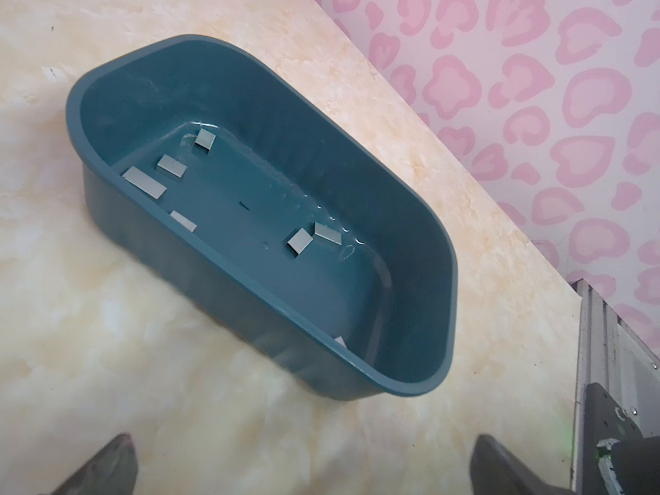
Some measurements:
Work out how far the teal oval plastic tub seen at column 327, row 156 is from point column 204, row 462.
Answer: 21.4 centimetres
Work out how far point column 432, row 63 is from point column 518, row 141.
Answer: 17.9 centimetres
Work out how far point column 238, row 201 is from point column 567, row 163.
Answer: 51.8 centimetres
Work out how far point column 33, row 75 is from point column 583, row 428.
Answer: 55.3 centimetres
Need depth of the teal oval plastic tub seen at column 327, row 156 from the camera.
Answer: 28.6 centimetres
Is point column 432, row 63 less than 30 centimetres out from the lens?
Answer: nope
